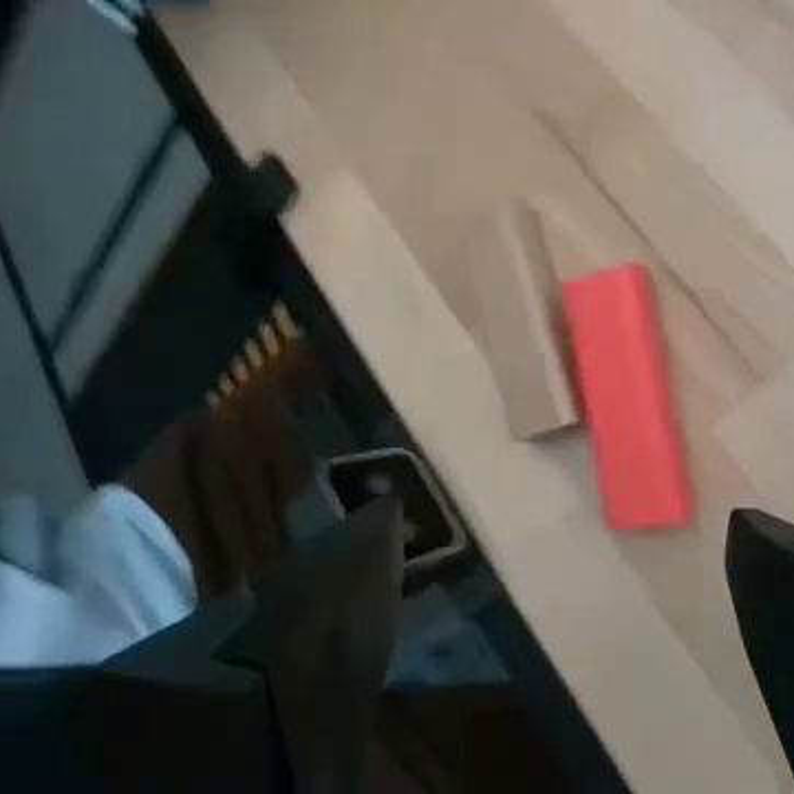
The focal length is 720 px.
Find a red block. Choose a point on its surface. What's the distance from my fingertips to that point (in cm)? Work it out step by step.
Where the fingertips would meet: at (563, 522), depth ≈ 10.9 cm
Red block: at (625, 395), depth ≈ 21.0 cm
Forward = object depth - fingertip depth = 21.0 - 10.9 = 10.1 cm
Right of the fingertips ≈ 2.8 cm
Down from the fingertips ≈ -2.0 cm
Distance = √(forward² + right² + down²) = √(10.1² + 2.8² + (-2.0)²) = 10.7 cm
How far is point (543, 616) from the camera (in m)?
0.241
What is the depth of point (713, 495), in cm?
20.7
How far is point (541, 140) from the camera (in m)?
0.238
